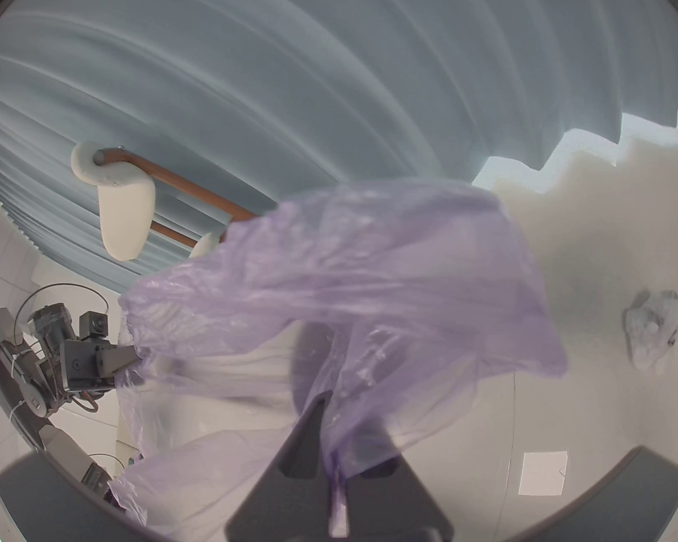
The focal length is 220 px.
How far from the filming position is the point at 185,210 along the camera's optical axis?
64.9 cm

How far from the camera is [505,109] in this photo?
0.289 meters

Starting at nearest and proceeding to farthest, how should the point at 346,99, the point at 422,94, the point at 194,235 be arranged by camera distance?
the point at 422,94
the point at 346,99
the point at 194,235

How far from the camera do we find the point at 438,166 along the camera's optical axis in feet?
1.356

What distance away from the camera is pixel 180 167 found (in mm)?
436

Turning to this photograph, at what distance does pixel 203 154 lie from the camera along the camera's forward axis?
0.437m

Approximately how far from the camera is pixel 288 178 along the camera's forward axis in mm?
557

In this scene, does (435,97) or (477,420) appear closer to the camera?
(477,420)

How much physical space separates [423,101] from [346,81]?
5.65 inches

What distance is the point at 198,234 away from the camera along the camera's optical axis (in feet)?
2.359

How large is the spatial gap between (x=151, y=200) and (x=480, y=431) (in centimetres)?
89.1

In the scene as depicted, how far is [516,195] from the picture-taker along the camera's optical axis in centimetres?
39.8

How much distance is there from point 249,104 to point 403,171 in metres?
0.388

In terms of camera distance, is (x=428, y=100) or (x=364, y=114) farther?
(x=364, y=114)

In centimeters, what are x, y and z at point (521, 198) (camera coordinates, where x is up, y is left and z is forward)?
(16.8, -40.7, 38.6)

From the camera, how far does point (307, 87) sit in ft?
1.173

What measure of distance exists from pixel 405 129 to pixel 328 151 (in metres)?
0.161

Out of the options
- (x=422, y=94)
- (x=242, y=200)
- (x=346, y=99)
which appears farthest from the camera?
(x=242, y=200)

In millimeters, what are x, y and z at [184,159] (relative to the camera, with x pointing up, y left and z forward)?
(274, 373, 427)

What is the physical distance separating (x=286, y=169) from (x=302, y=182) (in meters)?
0.057

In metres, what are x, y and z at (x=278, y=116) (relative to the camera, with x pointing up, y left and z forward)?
(0.293, 0.114, 0.356)

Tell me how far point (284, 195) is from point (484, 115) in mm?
518

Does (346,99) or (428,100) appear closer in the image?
(428,100)
